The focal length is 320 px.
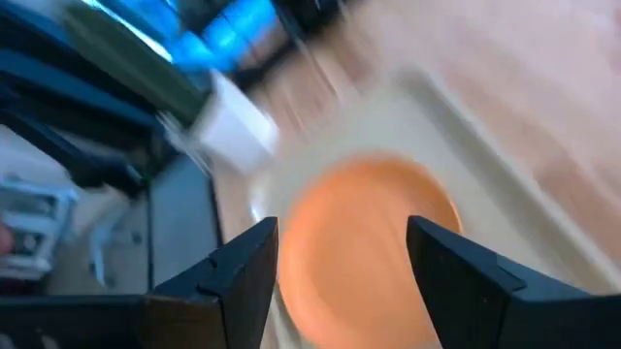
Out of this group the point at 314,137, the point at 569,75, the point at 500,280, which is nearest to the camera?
the point at 500,280

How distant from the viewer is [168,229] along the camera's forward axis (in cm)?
223.5

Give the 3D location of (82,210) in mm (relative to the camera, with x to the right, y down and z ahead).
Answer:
(-2074, 321, 2762)

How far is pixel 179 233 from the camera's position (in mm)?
2135

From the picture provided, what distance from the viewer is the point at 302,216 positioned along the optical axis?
0.478 m

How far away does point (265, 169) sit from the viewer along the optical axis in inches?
22.57

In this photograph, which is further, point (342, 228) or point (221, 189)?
point (221, 189)

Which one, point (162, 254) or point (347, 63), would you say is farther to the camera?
point (162, 254)

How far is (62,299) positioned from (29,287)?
3.241 meters

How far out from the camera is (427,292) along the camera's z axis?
9.1 cm

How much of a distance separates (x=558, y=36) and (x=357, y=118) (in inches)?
10.75

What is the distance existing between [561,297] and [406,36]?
534mm

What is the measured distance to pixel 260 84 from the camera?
2.337 feet

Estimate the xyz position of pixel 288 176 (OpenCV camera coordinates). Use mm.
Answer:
(-50, 4, 552)

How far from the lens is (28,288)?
2.344 meters

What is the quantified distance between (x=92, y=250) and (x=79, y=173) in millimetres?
2535

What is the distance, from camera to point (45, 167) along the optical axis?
2336mm

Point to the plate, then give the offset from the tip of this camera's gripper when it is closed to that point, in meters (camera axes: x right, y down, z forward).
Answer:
[364, 253], offset (0.051, 0.085, 0.303)
